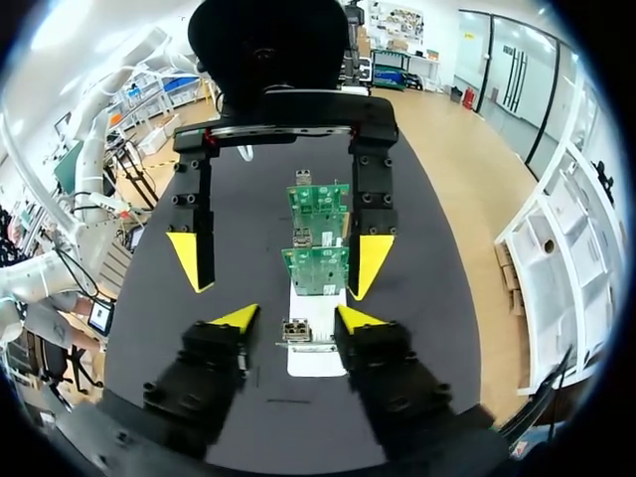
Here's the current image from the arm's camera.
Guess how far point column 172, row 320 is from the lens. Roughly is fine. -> 281 mm
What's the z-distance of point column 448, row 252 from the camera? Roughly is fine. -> 305 mm
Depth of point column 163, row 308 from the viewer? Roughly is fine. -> 294 mm
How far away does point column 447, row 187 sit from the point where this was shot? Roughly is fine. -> 1376 mm
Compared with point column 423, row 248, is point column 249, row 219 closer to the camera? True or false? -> False
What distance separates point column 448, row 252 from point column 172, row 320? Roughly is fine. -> 489 mm
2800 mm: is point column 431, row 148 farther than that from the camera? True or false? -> False
